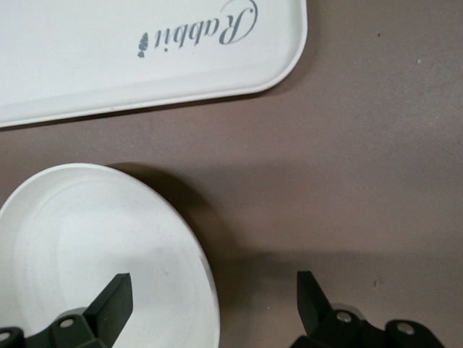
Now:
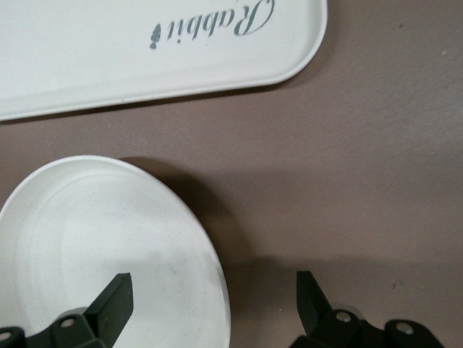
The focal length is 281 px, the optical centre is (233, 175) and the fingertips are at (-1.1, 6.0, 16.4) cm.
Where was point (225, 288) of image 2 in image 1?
[214, 289]
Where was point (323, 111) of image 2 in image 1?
[306, 117]
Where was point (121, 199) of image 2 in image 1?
[113, 203]
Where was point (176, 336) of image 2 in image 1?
[170, 334]
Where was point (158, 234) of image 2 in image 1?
[151, 237]
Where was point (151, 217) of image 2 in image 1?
[143, 221]
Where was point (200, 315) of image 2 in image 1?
[192, 313]
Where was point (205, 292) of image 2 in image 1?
[196, 292]
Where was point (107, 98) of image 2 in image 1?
[97, 106]
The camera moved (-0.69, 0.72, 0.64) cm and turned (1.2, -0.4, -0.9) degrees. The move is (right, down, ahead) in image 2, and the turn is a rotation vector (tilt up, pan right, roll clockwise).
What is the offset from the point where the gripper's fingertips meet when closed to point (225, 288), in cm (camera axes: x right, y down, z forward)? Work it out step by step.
In image 1: (214, 289)
Lens distortion: small
Corrected for the turn = (214, 289) rotated by (-1.2, 0.4, 0.9) degrees = (214, 296)
Shift in x = 214 - 225 = -11 px
Pixels from centre = 214 - 233 = -19 px
Depth = (focal length * move right - pixels from centre * move ahead) / shift = (281 * (-0.69) - (-19) * 0.64) / (-11) = (-193.89 - (-12.16)) / (-11) = -181.73 / (-11) = 16.5 cm
Right of the camera = (x - centre x) * depth / focal length = (225 - 233) * 16.5 / 281 = -0.5 cm
Down from the camera = (y - centre y) * depth / focal length = (288 - 175) * 16.5 / 281 = 6.6 cm
Offset = (right, down, depth) - fingertips = (-0.5, 6.6, 16.5) - (-1.1, 6.0, 16.4) = (0.6, 0.6, 0.1) cm
Between the fingers? yes
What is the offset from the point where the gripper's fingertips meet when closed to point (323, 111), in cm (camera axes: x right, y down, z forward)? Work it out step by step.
In image 1: (306, 117)
Lens distortion: small
Corrected for the turn = (306, 117) rotated by (-1.2, 0.4, 0.9) degrees = (309, 124)
Shift in x = 309 - 323 = -14 px
Pixels from centre = 309 - 233 = 76 px
Depth = (focal length * move right - pixels from centre * move ahead) / shift = (281 * (-0.69) - 76 * 0.64) / (-14) = (-193.89 - 48.64) / (-14) = -242.53 / (-14) = 17.3 cm
Right of the camera = (x - centre x) * depth / focal length = (323 - 233) * 17.3 / 281 = 5.5 cm
Down from the camera = (y - centre y) * depth / focal length = (111 - 175) * 17.3 / 281 = -3.9 cm
Offset = (right, down, depth) - fingertips = (5.5, -3.9, 17.3) - (-1.1, 6.0, 16.4) = (6.6, -9.9, 0.9) cm
Between the fingers? no
